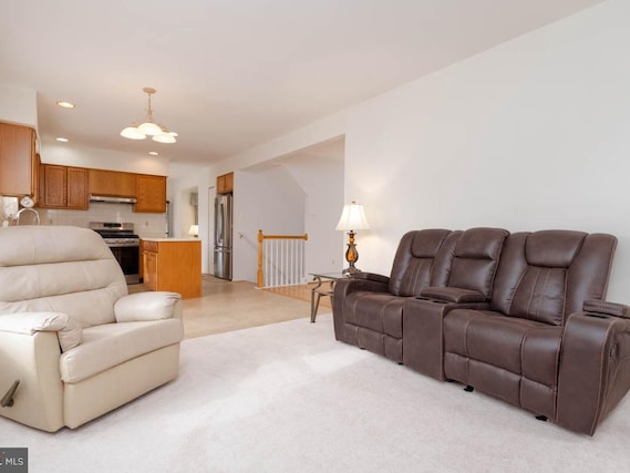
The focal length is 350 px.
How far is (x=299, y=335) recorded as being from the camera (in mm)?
3358

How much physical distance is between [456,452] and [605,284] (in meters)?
1.36

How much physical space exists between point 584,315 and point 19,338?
274 centimetres

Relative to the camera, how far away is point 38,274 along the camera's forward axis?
2.12 metres

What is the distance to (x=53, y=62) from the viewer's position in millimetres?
3186

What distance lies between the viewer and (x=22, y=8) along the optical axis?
2.40 meters

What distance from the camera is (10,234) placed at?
6.81ft

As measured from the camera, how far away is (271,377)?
2373mm

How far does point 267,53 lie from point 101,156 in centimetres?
501

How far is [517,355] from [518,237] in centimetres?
101

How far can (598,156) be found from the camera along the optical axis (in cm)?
248

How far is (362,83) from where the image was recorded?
3.70m

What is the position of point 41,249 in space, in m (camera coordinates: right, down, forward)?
(-1.73, 0.08, 2.17)

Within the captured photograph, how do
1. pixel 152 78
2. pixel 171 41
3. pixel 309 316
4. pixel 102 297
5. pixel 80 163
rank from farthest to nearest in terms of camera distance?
1. pixel 80 163
2. pixel 309 316
3. pixel 152 78
4. pixel 171 41
5. pixel 102 297

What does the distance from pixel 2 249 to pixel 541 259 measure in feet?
11.0

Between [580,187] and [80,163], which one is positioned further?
[80,163]

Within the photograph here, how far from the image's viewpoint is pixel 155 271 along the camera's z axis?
5.11 metres

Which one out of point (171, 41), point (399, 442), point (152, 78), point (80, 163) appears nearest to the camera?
point (399, 442)

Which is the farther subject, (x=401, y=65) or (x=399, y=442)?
(x=401, y=65)

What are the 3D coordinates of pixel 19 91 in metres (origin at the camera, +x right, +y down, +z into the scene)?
(-3.25, -1.59, 3.77)

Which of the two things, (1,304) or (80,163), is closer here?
(1,304)

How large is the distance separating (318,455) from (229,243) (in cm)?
588

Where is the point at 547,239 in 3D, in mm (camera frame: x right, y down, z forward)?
(1558, 23, 2406)
